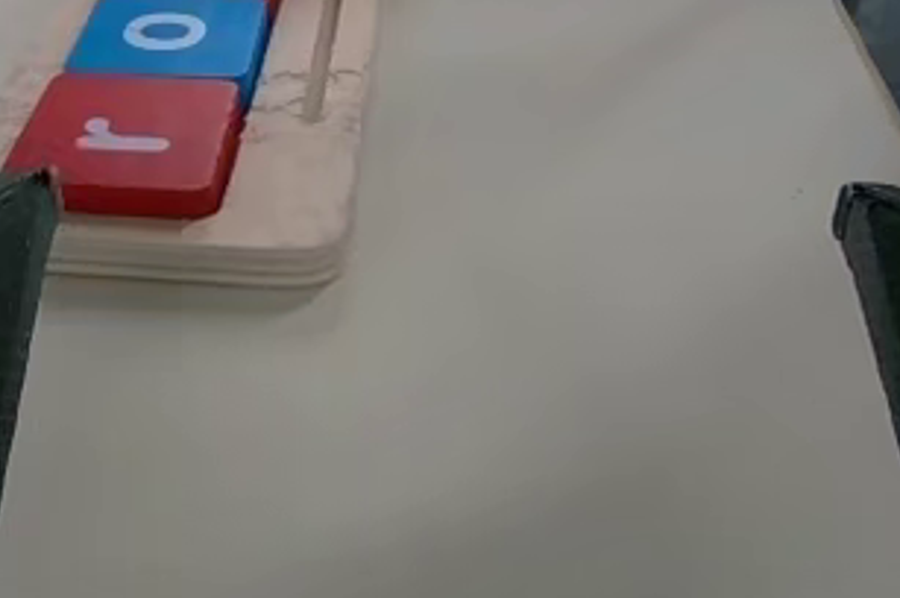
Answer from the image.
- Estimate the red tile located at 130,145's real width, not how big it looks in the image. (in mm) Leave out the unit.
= 31
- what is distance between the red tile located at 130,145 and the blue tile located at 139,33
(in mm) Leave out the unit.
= 33
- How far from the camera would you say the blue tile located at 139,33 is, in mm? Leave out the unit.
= 189
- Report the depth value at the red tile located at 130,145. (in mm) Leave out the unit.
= 163
